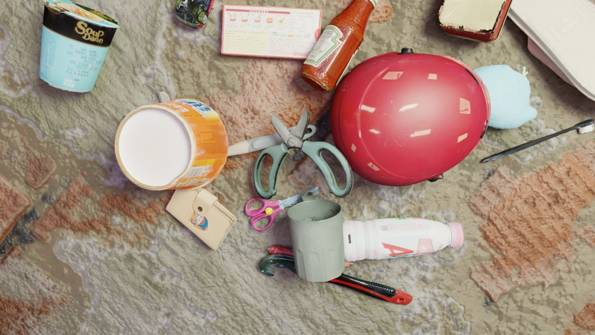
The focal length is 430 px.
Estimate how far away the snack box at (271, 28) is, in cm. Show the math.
Edge pixels: (221, 29), (320, 35)
Actual span across the line of sight: about 15.8 cm
Span in the image = sqrt((320 - 221)^2 + (35 - 29)^2) = 99 px
Distance from the camera = focal length * actual span / span in the image = 430 * 15.8 / 99 = 68.6 cm
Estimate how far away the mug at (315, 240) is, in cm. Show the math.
Edge pixels: (312, 199), (324, 282)
Actual span across the line of sight: about 13.4 cm
Span in the image = sqrt((324 - 312)^2 + (282 - 199)^2) = 84 px
Distance from the camera = focal length * actual span / span in the image = 430 * 13.4 / 84 = 68.6 cm
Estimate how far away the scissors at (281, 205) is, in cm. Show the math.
Edge pixels: (244, 206), (318, 193)
Actual span across the line of sight: about 12.9 cm
Span in the image = sqrt((318 - 244)^2 + (206 - 193)^2) = 75 px
Distance from the camera = focal length * actual span / span in the image = 430 * 12.9 / 75 = 74.0 cm
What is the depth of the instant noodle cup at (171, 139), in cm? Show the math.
Edge pixels: (114, 145), (228, 145)
Actual span across the line of sight: about 17.3 cm
Span in the image = 228 - 114 = 114 px
Distance from the camera = focal length * actual span / span in the image = 430 * 17.3 / 114 = 65.3 cm
